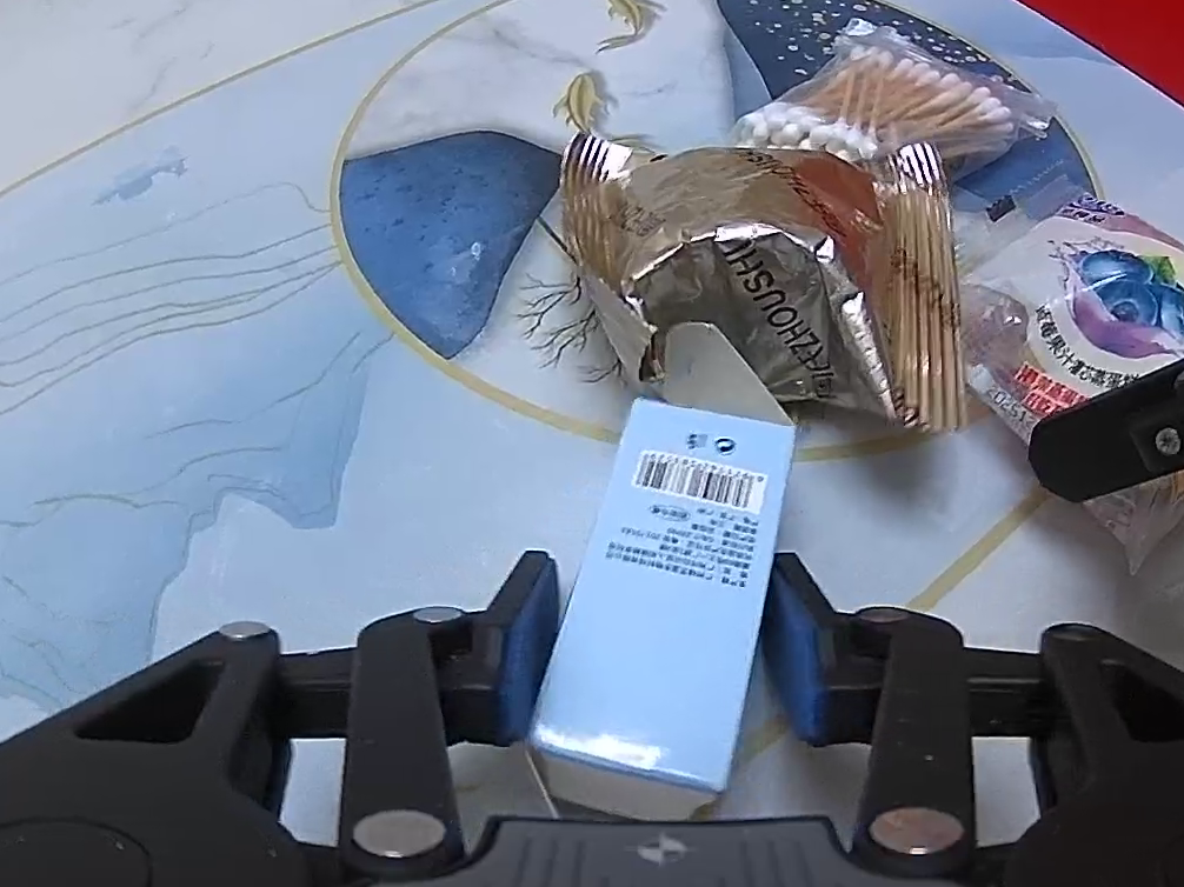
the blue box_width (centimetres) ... 2.9
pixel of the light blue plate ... not found
